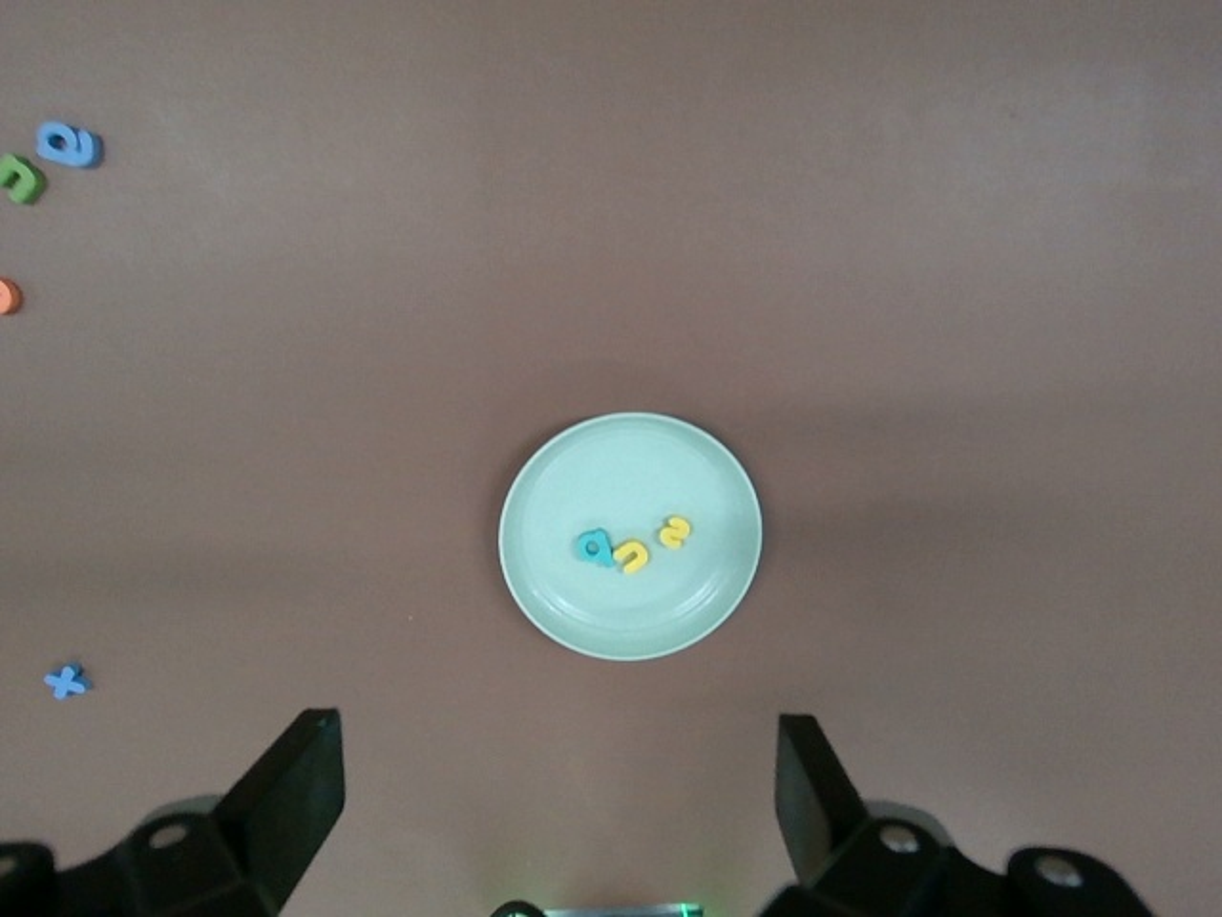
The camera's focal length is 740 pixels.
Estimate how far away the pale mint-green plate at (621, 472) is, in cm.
56.9
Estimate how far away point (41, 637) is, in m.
0.572
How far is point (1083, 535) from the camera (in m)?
0.608
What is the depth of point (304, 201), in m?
0.502
